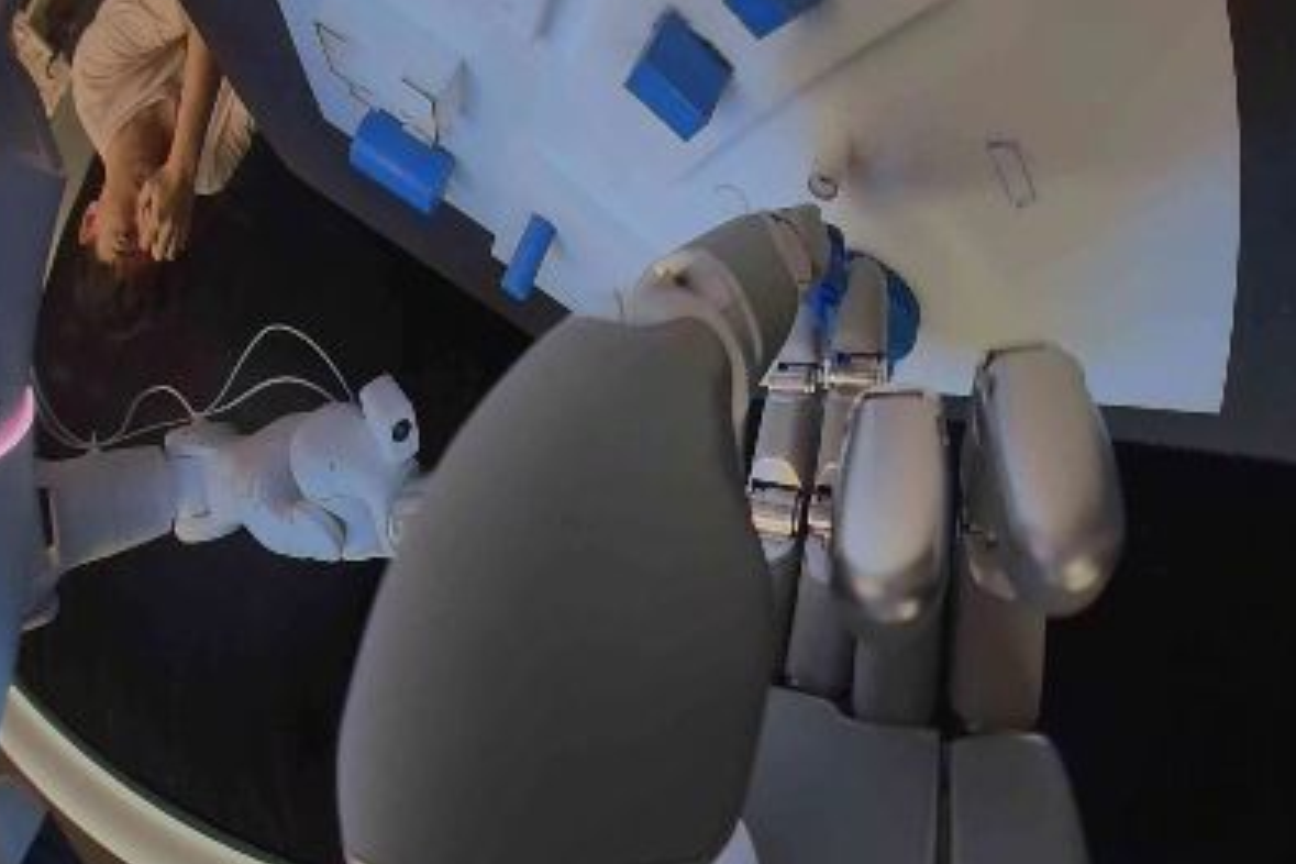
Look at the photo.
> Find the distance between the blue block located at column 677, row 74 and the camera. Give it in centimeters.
Approximately 9.6 centimeters.
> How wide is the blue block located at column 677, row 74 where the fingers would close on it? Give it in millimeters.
Around 20 millimeters, I'd say.
